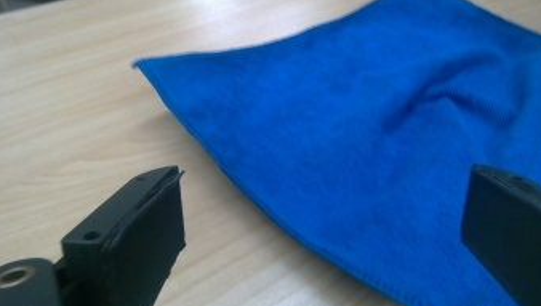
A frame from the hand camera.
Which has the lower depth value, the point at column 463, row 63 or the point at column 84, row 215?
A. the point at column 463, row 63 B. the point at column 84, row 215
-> B. the point at column 84, row 215
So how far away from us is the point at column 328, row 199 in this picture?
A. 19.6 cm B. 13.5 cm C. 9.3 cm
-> A. 19.6 cm
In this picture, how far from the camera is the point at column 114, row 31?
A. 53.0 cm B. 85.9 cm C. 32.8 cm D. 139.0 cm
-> C. 32.8 cm
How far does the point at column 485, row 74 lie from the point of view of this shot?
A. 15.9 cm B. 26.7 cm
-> B. 26.7 cm
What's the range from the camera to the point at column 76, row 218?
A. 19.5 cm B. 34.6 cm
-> A. 19.5 cm
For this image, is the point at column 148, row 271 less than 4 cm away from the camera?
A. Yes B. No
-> B. No
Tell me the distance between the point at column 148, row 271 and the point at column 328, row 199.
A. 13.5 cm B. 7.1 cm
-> A. 13.5 cm
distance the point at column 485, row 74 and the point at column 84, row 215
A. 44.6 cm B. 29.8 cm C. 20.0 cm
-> B. 29.8 cm
